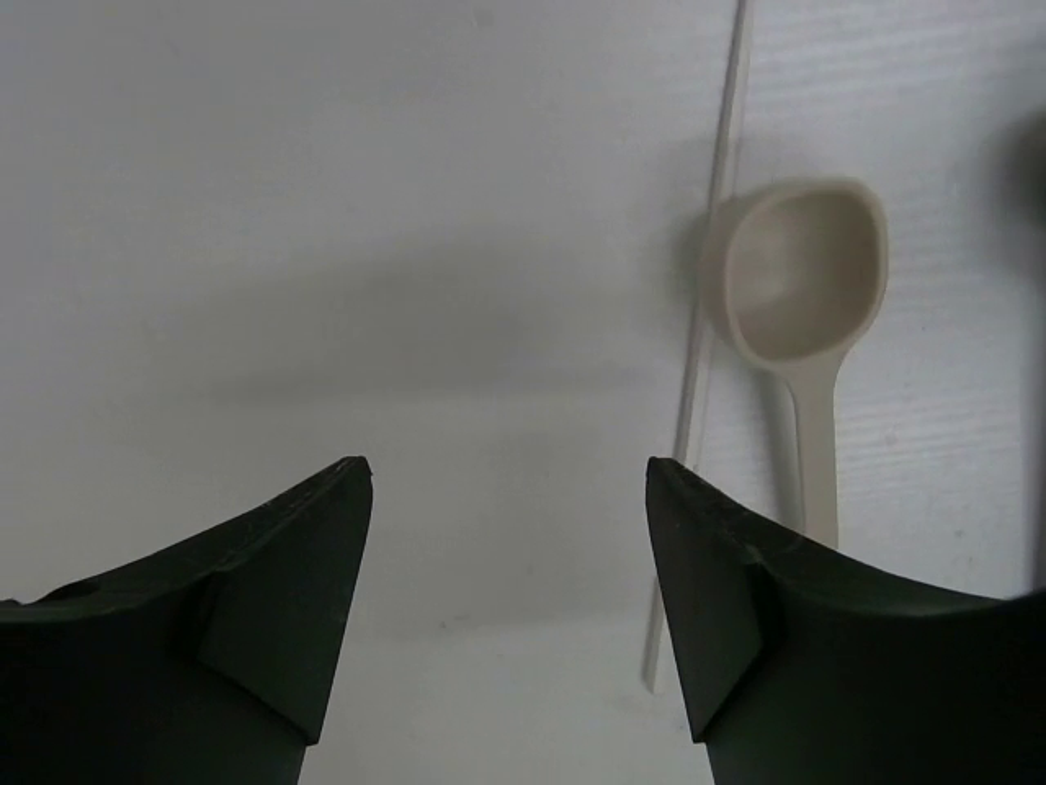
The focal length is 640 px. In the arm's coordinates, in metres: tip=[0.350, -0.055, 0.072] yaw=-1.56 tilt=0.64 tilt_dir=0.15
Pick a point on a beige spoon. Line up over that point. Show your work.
Beige spoon: pixel (793, 262)
Where the gripper would land: (528, 409)
Error right in the picture: about 0.076 m
Error up in the picture: about 0.046 m
Picture right, in the arm's axes = (cos(yaw), sin(yaw)) = (cos(-1.56), sin(-1.56)) = (0.011, -1.000)
Picture up, in the arm's axes = (-sin(yaw), cos(yaw)) = (1.000, 0.011)
Move = error right * picture right + error up * picture up = 0.076 * (0.011, -1.000) + 0.046 * (1.000, 0.011) = (0.047, -0.075) m
New position = tip + move = (0.350, -0.055) + (0.047, -0.075) = (0.397, -0.130) m
Distance to move = sqrt(0.047^2 + (-0.075)^2) = 0.089 m
Lined up before the move (within 0.02 m)? 0.089 >= 0.02, so no
